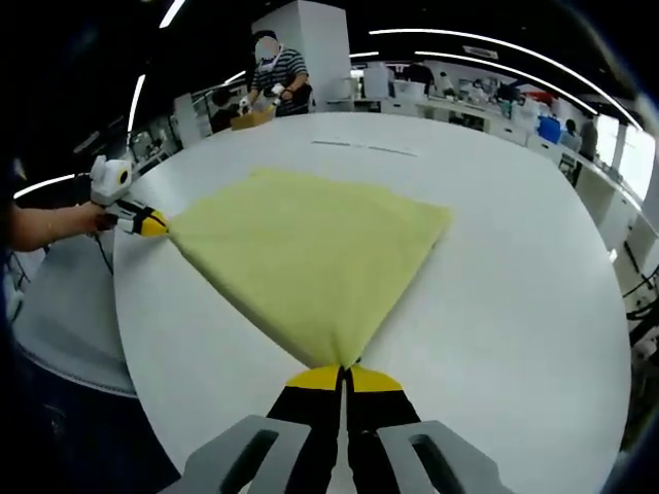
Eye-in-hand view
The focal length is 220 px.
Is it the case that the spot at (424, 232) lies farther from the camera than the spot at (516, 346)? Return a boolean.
True

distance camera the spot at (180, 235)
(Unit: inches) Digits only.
10.5

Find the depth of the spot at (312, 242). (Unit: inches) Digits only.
8.1

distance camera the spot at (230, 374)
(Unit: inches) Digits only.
5.1

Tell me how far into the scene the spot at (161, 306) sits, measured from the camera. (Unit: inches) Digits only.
7.0

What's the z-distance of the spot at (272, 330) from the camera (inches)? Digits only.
6.0

